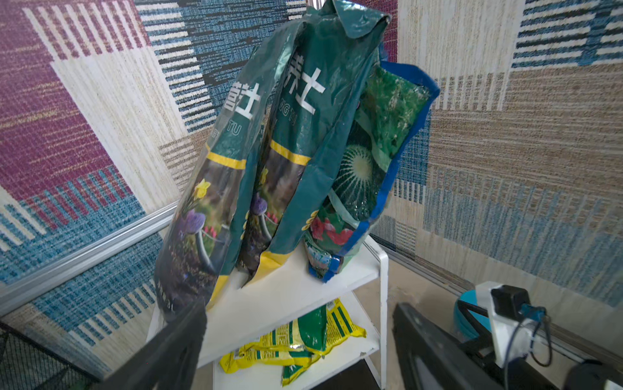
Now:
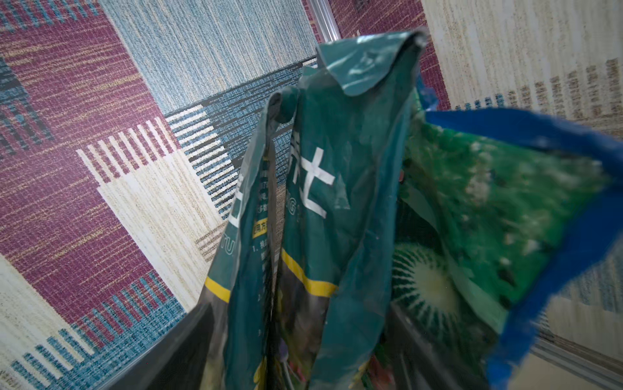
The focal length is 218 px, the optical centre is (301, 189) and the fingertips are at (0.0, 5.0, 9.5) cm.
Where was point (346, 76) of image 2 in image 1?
[349, 26]
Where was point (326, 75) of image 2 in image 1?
[334, 20]
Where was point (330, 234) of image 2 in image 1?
[315, 124]
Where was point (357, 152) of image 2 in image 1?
[342, 74]
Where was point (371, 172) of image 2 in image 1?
[348, 86]
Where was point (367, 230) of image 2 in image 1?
[338, 120]
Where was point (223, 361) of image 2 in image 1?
[233, 206]
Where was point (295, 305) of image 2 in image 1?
[279, 174]
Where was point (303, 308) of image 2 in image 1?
[285, 174]
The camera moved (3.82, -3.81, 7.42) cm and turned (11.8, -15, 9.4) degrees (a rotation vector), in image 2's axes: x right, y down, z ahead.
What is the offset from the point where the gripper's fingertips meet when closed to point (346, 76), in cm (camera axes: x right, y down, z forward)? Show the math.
Match in image 1: (349, 26)
Lens distortion: small, but non-square pixels can throw off triangulation
Depth by eye ≈ 7.9 cm
Right of the camera ≈ 1.7 cm
Down from the camera ≈ -3.8 cm
Offset = (right, down, depth) − fingertips = (1.7, -3.8, 7.9) − (0.0, 5.0, 9.5) = (1.7, -8.8, -1.6) cm
Between the fingers? no
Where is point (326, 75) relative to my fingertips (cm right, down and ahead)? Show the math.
Match in image 1: (334, 20)
Lens distortion: small, but non-square pixels can throw off triangulation
Depth by eye ≈ 9.2 cm
Right of the camera ≈ 1.1 cm
Down from the camera ≈ -4.5 cm
Offset = (right, down, depth) − fingertips = (1.1, -4.5, 9.2) − (0.0, 5.0, 9.5) = (1.1, -9.5, -0.3) cm
Between the fingers? no
